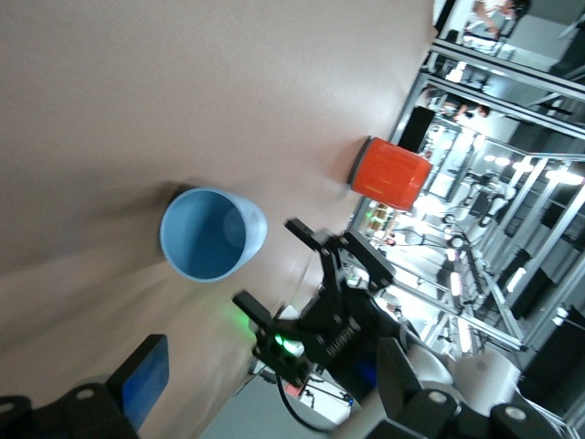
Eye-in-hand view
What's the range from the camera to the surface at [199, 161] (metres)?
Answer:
Depth: 0.312 m.
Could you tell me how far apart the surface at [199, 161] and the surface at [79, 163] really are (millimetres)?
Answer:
Close to 118 mm.
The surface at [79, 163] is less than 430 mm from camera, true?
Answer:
Yes.
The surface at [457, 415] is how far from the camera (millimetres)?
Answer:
Its depth is about 100 mm.
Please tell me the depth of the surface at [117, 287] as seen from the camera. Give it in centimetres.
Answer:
About 28.4 cm.
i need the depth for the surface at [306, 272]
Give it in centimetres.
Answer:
Maybe 113.5 cm.
